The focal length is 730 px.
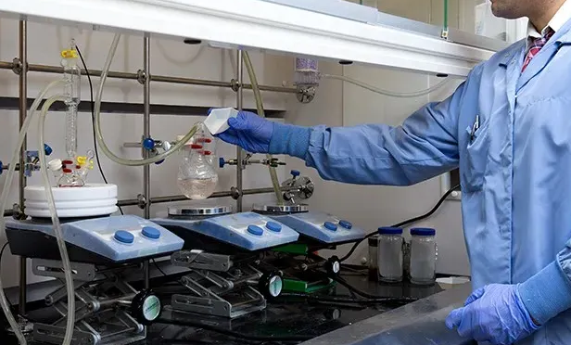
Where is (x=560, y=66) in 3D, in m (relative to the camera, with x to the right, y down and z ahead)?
(0.51, -0.20, 1.35)

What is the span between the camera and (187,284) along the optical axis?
170 centimetres

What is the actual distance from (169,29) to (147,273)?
96 centimetres

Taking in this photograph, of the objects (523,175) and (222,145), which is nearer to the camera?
(523,175)

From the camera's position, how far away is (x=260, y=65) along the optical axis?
243 centimetres

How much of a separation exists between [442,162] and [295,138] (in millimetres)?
345

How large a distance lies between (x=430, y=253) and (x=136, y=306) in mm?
958

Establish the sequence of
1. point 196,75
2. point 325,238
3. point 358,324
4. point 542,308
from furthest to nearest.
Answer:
point 196,75 > point 325,238 > point 358,324 > point 542,308

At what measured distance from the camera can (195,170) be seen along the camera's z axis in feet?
6.81

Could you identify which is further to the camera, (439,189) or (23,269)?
(439,189)

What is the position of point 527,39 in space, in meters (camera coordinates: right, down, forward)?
(0.51, -0.28, 1.52)

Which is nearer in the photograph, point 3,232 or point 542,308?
point 542,308

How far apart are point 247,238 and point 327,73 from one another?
98cm

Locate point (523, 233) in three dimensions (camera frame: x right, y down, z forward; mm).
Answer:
(435, 111, 1343)

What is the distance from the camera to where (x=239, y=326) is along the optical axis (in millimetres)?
1568

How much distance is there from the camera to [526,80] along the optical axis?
1398 millimetres

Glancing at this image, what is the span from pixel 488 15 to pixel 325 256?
93cm

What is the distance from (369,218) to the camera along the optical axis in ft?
7.82

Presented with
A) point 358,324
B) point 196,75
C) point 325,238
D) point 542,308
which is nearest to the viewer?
point 542,308

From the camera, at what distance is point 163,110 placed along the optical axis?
2.16 m

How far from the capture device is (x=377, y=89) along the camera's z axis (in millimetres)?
2325

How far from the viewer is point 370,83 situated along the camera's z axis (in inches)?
91.7

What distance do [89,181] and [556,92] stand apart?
1.19 meters
